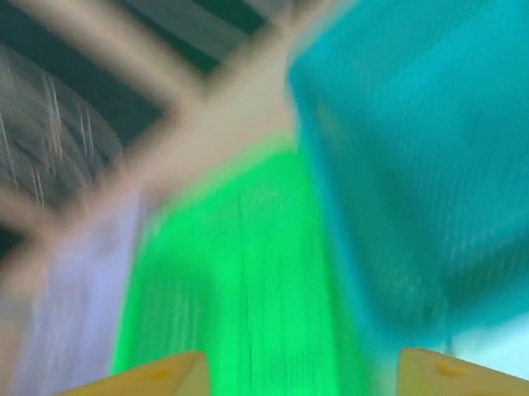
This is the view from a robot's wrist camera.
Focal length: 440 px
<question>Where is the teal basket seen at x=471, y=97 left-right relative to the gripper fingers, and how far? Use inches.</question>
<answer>6.6 inches to the right</answer>
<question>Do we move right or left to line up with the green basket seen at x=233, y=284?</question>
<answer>left</answer>
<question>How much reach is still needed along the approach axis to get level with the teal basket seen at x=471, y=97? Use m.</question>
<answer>~0.351 metres</answer>
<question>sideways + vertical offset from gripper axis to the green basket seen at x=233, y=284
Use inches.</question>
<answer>2.9 inches to the left and 9.2 inches down</answer>
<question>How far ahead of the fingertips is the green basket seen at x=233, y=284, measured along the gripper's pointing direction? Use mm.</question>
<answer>~355 millimetres</answer>
